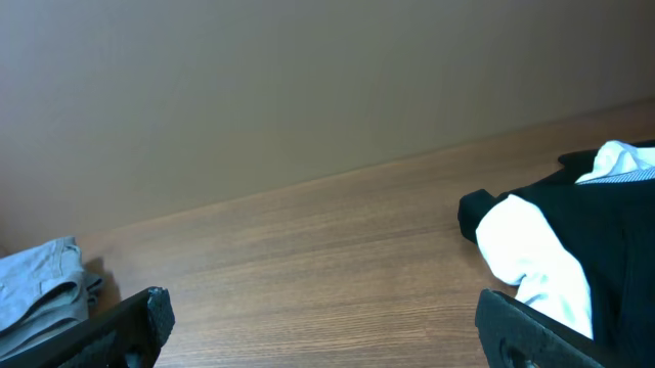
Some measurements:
Lining my fingers up with the black garment at (599, 215) takes a sideways move of 10.5 in to the right.
Compared with the fingertips, the white garment at (530, 262) sits off to the side by 6.9 in to the right.
Moving straight along its axis, the tool tip reaches the level of the black garment at (599, 215) after 8.2 in.
The white garment at (530, 262) lies ahead of the gripper tips, along the gripper axis, by 6.2 in.
